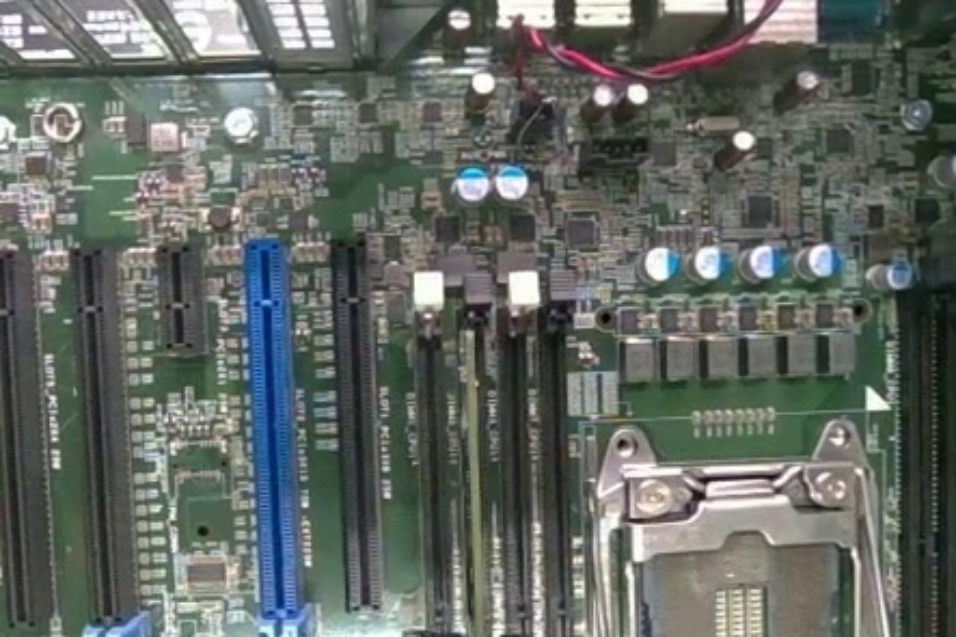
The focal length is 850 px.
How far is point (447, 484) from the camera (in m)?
0.214
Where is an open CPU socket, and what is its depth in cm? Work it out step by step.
Pixel: (747, 601)
Endpoints: (592, 605), (887, 599)
Span in pixels = sqrt((887 - 592)^2 + (605 - 599)^2) = 295 px
True span: about 7.6 cm
Depth = focal length * true span / span in pixels = 850 * 7.6 / 295 = 21.9 cm
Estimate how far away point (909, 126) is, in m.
0.217
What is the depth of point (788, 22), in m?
0.185
